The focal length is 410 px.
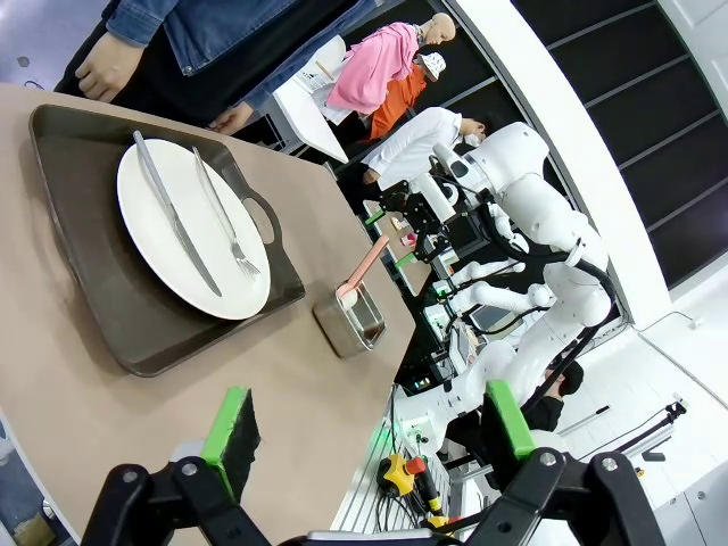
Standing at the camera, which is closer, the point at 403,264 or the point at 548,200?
the point at 548,200

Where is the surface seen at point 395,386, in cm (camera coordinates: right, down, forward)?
(10.3, 34.3, 129.7)

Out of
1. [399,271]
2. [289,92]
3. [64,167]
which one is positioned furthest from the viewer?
[399,271]

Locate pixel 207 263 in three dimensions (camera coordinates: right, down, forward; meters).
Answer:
(-0.186, -0.019, 0.471)

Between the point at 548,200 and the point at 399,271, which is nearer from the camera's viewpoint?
the point at 548,200

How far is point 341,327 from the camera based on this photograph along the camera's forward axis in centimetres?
67.0

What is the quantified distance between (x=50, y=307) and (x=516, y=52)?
16.931 feet

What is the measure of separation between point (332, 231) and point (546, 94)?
4359mm

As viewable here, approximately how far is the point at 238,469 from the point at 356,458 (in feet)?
1.649

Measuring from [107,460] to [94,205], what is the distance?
24.3 cm

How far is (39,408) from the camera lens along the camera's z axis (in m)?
0.214

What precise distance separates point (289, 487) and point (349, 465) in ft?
0.490

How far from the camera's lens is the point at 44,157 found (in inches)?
11.76

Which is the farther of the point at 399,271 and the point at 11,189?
the point at 399,271

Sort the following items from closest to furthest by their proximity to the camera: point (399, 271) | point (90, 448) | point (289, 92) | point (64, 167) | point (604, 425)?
point (90, 448), point (64, 167), point (289, 92), point (399, 271), point (604, 425)

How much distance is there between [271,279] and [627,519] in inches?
22.72

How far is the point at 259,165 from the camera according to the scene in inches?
31.37

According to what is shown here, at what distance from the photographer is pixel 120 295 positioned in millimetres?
334

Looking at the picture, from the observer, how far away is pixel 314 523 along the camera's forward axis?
411 millimetres

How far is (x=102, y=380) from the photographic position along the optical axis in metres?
0.278

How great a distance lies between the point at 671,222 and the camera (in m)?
4.017

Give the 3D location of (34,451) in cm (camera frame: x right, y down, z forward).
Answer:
(-21.8, 11.4, 19.4)

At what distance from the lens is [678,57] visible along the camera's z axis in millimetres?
3458
